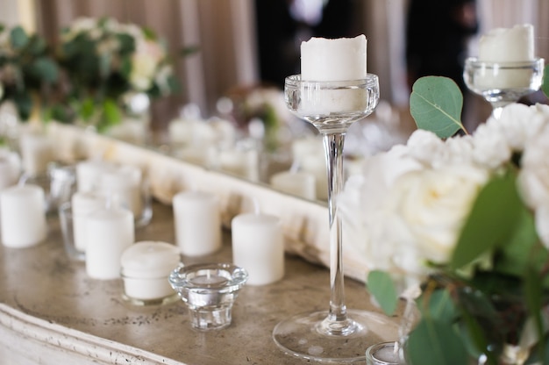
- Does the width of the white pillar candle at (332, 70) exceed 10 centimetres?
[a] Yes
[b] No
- b
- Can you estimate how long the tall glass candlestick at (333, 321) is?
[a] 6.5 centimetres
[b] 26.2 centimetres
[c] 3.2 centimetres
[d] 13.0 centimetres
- b
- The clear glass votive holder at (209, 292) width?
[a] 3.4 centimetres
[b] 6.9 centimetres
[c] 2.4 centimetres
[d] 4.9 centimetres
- b
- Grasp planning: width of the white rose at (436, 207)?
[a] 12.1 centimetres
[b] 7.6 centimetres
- b
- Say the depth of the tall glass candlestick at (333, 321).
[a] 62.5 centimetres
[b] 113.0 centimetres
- b
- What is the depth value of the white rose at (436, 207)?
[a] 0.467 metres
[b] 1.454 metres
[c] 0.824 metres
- c
